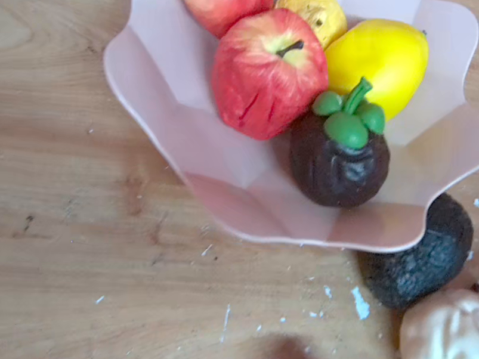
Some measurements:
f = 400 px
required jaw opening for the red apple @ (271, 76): 7.4 cm
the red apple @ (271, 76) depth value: 22.7 cm
